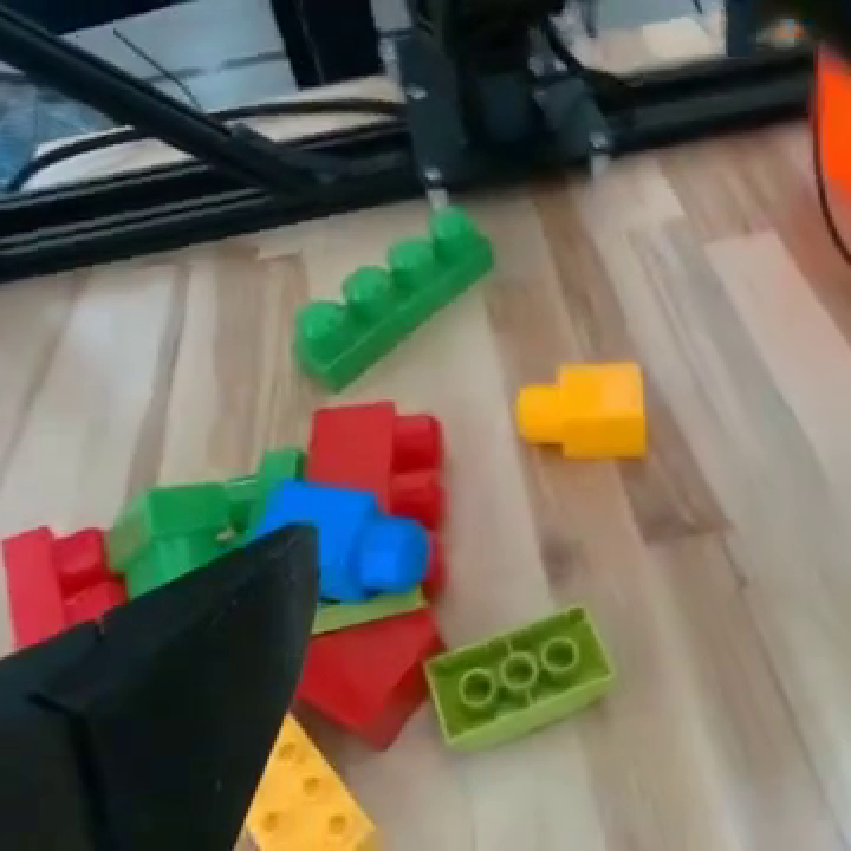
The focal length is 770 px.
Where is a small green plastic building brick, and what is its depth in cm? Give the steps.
Location: (516, 681)
Opposite edges: (437, 711), (604, 651)
Size in the image = sqrt((604 - 437)**2 + (711 - 651)**2) = 177 px
Physical size ~ 6.4 cm
Depth = focal length * physical size / size in the image = 770 * 6.4 / 177 = 27.8 cm
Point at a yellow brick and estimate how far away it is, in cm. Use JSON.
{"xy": [306, 816], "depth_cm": 25.3}
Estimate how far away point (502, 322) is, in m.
0.427
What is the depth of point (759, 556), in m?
0.321
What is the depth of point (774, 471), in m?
0.347
